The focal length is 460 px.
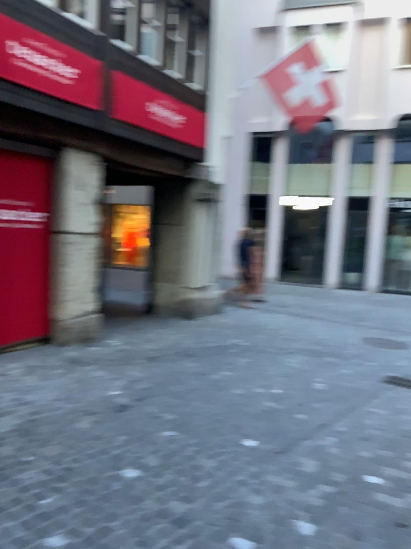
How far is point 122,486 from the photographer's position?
2484mm

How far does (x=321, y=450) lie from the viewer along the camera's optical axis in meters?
3.20

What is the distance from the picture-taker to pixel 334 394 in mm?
4512

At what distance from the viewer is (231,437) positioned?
328cm

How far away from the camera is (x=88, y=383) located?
4113mm

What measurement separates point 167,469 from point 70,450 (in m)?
0.62

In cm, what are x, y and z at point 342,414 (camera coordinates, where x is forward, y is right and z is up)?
(400, 120, -126)

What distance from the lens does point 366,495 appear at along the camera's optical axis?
2627 mm

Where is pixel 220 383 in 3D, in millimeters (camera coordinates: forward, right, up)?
(4520, 156, -1133)

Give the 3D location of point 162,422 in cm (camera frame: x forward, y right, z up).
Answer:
(341, -31, -114)

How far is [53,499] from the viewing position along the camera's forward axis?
231cm

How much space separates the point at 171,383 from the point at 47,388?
1.12 m

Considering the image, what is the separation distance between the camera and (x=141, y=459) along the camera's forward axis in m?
2.81

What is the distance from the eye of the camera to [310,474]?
9.32 ft
